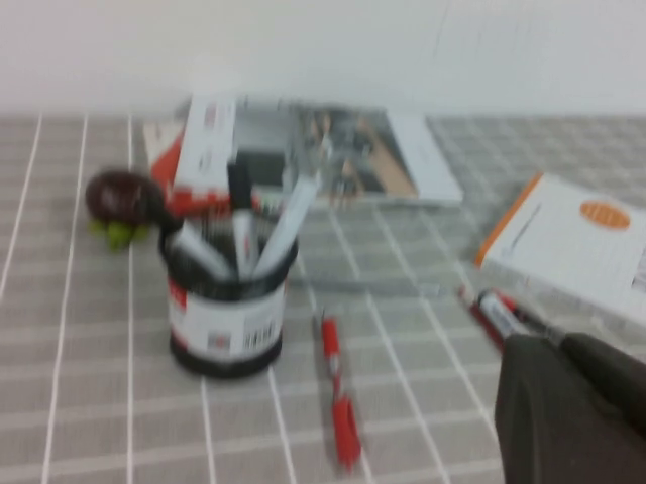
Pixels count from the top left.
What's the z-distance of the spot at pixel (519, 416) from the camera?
I'd say 0.103m.
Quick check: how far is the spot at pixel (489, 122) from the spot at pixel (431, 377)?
Just about 0.453m.
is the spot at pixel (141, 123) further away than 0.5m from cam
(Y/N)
Y
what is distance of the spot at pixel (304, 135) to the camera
It's 0.668m away.
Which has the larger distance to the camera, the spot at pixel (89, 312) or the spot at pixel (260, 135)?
Looks like the spot at pixel (260, 135).
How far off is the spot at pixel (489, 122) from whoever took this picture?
The depth is 0.794m.
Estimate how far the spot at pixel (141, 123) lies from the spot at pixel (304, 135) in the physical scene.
Straight line: 0.188m.
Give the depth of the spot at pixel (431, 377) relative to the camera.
Around 0.448m.
